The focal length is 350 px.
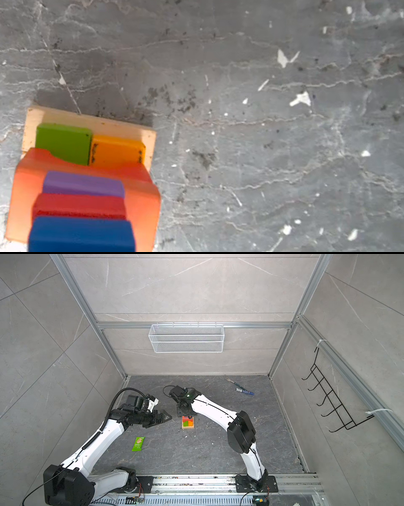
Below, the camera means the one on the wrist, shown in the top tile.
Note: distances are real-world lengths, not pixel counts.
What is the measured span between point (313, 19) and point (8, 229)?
195 millimetres

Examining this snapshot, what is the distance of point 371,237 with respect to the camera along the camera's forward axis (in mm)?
257

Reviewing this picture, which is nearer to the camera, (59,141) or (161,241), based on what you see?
(59,141)

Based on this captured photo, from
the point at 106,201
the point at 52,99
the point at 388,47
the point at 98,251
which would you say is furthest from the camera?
the point at 388,47

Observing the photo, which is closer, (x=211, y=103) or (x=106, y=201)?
(x=106, y=201)

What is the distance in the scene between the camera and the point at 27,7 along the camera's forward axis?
0.181m

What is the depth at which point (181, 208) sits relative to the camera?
0.224m

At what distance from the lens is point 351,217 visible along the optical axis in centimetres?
25.2

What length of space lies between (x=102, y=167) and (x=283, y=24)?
0.423ft

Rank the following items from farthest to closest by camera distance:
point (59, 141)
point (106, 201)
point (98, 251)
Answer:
point (59, 141) > point (106, 201) > point (98, 251)

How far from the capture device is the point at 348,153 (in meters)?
0.246

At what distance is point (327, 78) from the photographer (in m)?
0.236

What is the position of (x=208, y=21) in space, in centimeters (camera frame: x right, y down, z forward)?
(0.2, -5.7, 21.2)

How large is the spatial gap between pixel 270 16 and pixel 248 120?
0.187 feet

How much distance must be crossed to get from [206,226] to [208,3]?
12.4cm

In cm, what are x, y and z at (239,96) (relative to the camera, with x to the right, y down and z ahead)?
(1.8, -1.6, 22.4)

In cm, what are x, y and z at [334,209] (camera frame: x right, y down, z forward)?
(6.9, 4.4, 24.8)

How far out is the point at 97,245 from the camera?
92 millimetres

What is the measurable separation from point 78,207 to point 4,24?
0.133 meters

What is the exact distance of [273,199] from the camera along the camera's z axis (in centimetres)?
23.8

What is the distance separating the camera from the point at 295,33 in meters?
0.227

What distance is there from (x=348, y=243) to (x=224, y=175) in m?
0.080
